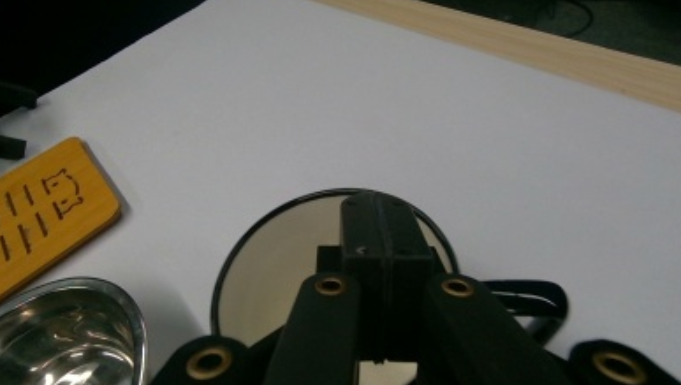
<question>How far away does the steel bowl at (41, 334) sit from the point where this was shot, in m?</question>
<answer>0.227</answer>
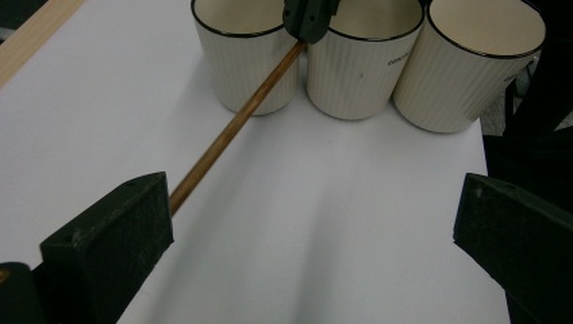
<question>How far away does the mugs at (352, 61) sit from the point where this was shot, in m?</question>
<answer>0.228</answer>
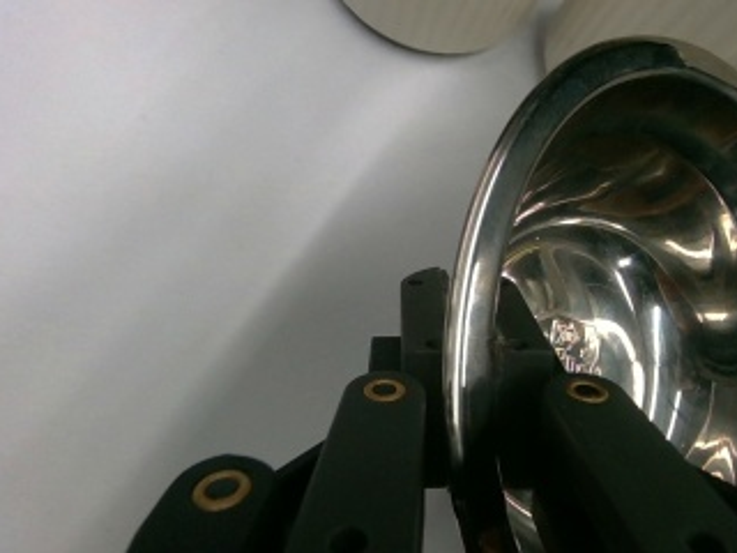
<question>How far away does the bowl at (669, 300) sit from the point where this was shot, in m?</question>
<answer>0.137</answer>
